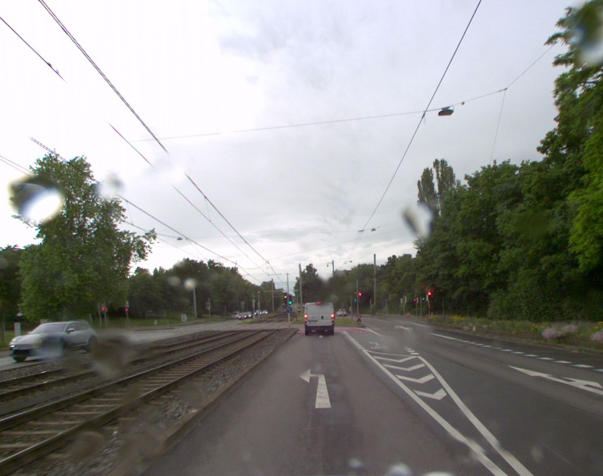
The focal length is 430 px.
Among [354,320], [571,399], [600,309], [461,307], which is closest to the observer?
[571,399]

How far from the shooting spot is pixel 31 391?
990 cm

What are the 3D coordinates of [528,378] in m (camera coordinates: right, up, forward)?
(4.97, -3.02, 8.93)

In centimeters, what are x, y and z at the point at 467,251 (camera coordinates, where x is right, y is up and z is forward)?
(1305, -110, 3374)

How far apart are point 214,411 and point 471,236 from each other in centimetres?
3251

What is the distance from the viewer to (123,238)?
4070cm

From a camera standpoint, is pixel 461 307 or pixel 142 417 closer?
pixel 142 417

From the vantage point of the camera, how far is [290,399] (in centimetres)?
730

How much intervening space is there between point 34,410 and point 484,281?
32550 millimetres

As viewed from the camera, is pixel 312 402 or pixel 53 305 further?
pixel 53 305

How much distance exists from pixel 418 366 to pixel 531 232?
15.1 m

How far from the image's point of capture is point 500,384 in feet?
27.2

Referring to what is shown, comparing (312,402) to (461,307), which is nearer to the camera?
(312,402)

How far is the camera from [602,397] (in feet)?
22.7

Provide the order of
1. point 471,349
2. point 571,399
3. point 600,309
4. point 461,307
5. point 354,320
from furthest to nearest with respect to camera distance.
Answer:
point 354,320, point 461,307, point 600,309, point 471,349, point 571,399

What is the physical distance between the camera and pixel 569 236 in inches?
807

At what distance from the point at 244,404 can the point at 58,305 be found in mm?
37809

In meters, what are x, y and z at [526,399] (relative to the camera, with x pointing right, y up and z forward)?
(3.87, -2.71, 6.94)

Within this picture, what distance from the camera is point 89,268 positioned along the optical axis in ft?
123

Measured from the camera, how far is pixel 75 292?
36834 mm

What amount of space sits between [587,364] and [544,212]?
48.3 ft

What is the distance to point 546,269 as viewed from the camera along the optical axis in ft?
76.2

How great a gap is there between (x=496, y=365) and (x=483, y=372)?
1.59 metres
